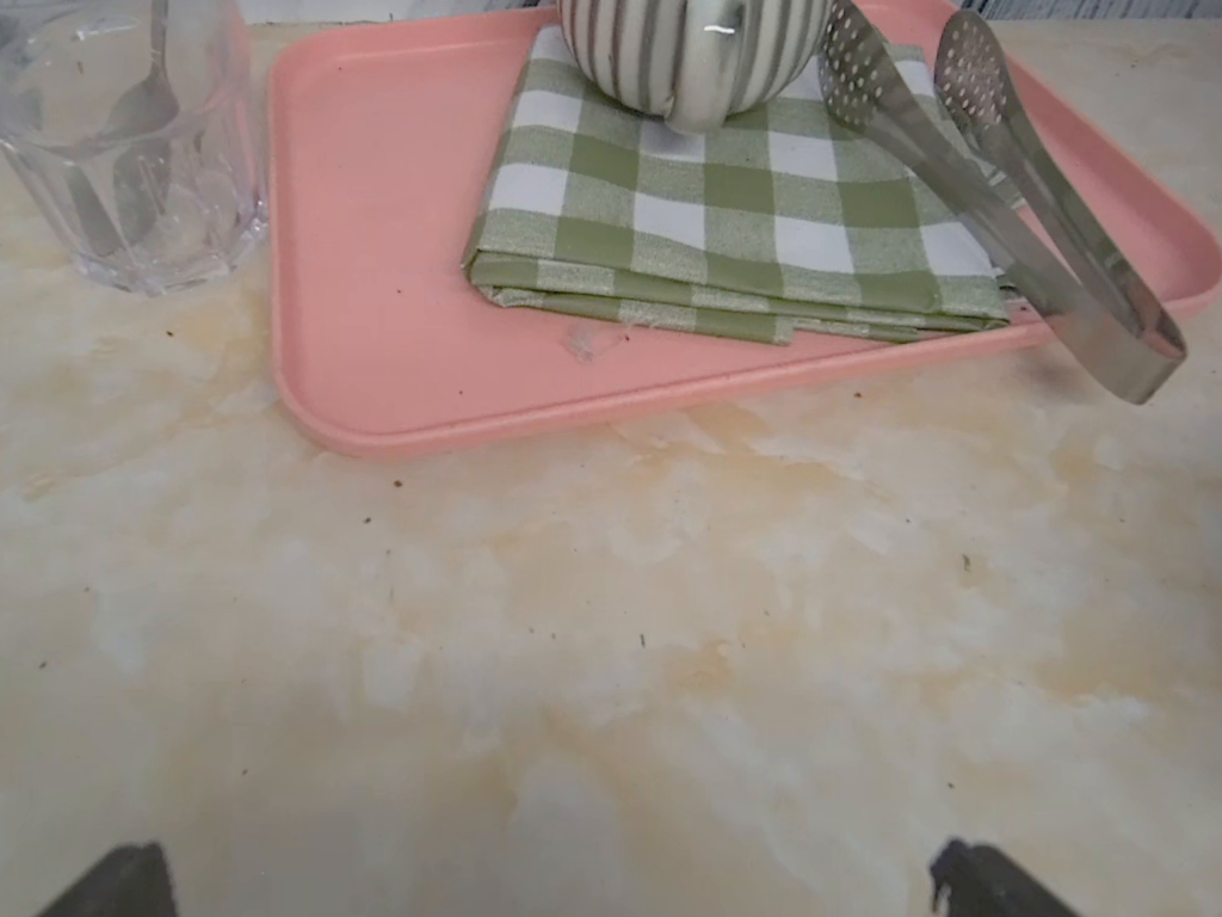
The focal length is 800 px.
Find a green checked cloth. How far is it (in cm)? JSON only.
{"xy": [758, 231], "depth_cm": 26.3}
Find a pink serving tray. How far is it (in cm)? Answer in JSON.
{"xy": [417, 369], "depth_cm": 23.5}
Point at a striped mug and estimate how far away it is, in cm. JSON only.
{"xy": [686, 56], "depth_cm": 24.5}
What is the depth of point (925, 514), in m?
0.21
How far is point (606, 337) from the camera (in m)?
0.24
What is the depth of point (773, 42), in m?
0.26
